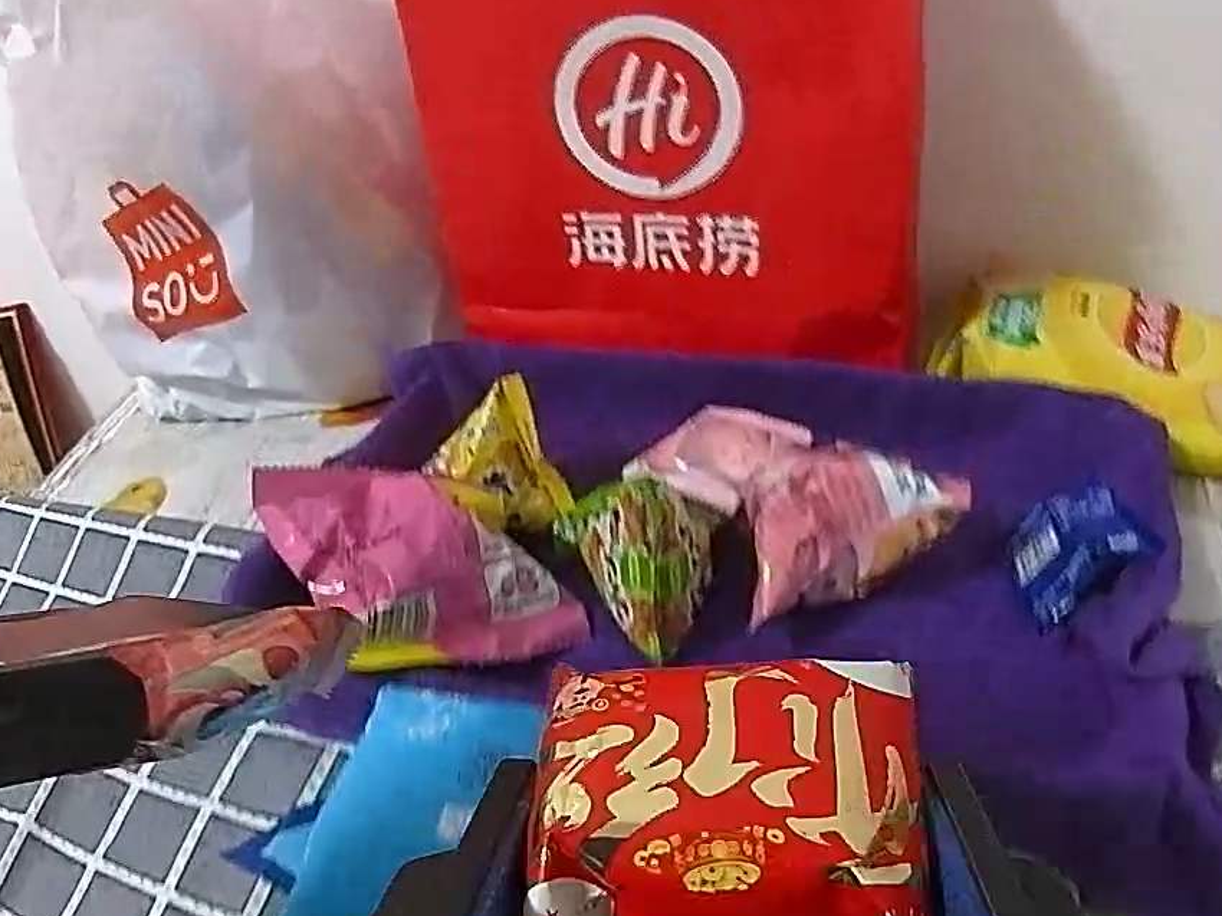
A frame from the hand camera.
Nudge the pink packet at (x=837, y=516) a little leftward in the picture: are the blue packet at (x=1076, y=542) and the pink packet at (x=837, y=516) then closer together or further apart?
further apart
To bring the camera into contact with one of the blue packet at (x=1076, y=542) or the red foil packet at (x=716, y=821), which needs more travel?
the blue packet
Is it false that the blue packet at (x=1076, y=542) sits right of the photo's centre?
no
